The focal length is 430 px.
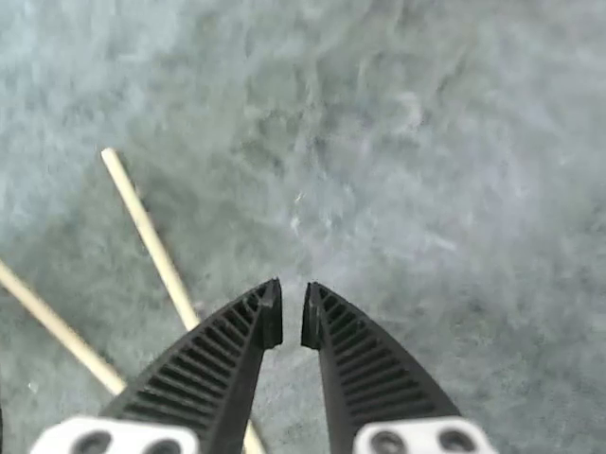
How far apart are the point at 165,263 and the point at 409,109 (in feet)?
0.411

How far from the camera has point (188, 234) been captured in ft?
0.609

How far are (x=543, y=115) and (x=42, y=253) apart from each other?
22.6 cm

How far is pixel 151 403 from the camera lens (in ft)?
0.271

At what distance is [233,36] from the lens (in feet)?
0.650

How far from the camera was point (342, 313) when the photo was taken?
118 mm

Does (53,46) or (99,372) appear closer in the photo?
(99,372)

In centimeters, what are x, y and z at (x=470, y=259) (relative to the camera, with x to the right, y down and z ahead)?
(6.5, 1.3, 17.7)

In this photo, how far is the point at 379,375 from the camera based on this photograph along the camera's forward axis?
0.305 feet

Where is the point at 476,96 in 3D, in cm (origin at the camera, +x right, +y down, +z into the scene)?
(7.1, -5.7, 18.7)

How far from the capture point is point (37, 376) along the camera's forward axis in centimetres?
18.1

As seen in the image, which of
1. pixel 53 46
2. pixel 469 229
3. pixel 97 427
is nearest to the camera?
pixel 97 427

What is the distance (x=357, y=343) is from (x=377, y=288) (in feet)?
0.238

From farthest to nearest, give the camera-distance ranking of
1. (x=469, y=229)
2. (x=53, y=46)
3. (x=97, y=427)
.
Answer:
1. (x=53, y=46)
2. (x=469, y=229)
3. (x=97, y=427)

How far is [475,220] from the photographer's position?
17.9 cm

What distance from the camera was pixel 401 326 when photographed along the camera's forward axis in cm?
17.4

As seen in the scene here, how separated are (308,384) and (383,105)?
0.405ft

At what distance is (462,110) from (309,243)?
8.9 centimetres

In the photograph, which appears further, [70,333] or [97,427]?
[70,333]

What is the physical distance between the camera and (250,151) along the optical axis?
18.9 centimetres

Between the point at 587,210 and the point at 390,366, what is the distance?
0.131 meters

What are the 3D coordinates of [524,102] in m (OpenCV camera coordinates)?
(0.091, -0.054, 0.185)
